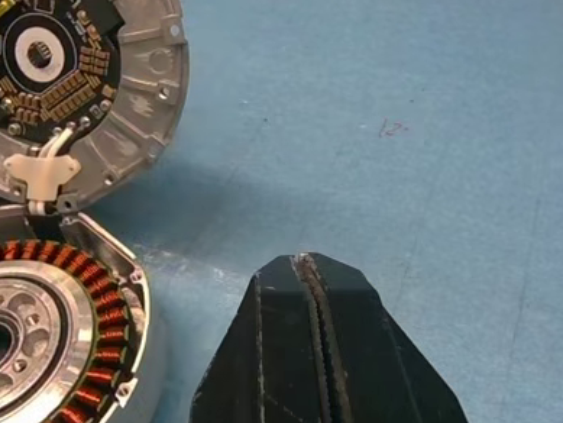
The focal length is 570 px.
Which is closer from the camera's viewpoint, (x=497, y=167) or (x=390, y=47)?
(x=497, y=167)

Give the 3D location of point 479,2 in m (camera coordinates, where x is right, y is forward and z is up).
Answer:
(0.097, 0.289, 0.103)

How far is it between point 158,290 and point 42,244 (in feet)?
0.14

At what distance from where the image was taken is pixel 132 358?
0.15 m

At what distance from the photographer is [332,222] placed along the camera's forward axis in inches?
8.15

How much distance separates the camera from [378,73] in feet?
0.85

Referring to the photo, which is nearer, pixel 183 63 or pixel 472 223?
pixel 183 63

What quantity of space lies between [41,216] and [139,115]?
0.146ft

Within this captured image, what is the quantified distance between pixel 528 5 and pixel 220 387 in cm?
27.9

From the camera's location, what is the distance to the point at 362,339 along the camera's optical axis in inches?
2.93

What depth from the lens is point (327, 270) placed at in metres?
0.09

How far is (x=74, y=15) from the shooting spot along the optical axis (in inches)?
6.43

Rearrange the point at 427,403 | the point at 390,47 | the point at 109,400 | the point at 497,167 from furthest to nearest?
1. the point at 390,47
2. the point at 497,167
3. the point at 109,400
4. the point at 427,403

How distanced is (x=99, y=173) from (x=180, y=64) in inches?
1.62

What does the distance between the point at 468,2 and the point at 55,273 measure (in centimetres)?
23.6

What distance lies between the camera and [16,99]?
0.17 metres

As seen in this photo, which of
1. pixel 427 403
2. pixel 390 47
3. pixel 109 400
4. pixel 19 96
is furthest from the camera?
pixel 390 47

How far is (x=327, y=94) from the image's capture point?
0.25 meters

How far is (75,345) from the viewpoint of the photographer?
0.15 meters

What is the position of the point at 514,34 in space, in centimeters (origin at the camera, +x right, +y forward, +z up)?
(10.7, 27.0, 8.2)

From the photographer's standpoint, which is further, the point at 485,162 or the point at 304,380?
the point at 485,162

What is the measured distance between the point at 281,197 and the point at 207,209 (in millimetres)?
28

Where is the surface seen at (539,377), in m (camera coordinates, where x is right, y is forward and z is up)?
(0.073, 0.168, -0.047)
